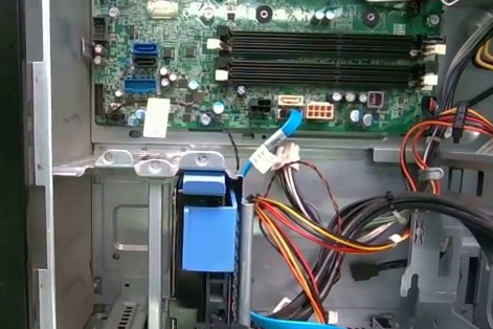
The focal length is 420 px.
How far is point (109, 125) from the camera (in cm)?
29.9
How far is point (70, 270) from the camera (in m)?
0.26
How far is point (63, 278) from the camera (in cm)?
23.9
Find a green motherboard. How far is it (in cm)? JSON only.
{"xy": [243, 24], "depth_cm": 29.0}
